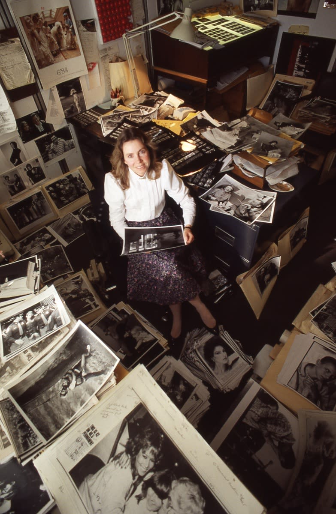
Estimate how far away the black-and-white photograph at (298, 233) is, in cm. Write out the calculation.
Edge pixels: (302, 217), (298, 250)
Real span ≈ 23.4 cm
Span in pixels = √((302 − 298)² + (250 − 217)²) = 33 px
Focal length ≈ 310 px
Distance = focal length × real span / span in pixels = 310 × 23.4 / 33 = 219.8 cm
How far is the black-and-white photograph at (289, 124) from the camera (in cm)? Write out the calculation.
Edge pixels: (270, 120), (305, 131)
Real span ≈ 23.8 cm
Span in pixels = √((305 − 270)² + (131 − 120)²) = 37 px
Distance = focal length × real span / span in pixels = 310 × 23.8 / 37 = 199.4 cm
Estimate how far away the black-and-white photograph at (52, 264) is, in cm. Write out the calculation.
Edge pixels: (43, 249), (56, 279)
Real span ≈ 24.4 cm
Span in pixels = √((56 − 43)² + (279 − 249)²) = 33 px
Distance = focal length × real span / span in pixels = 310 × 24.4 / 33 = 229.2 cm
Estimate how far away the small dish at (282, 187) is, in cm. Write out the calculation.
Edge pixels: (268, 186), (293, 187)
Real span ≈ 15.2 cm
Span in pixels = √((293 − 268)² + (187 − 186)²) = 25 px
Distance = focal length × real span / span in pixels = 310 × 15.2 / 25 = 188.5 cm
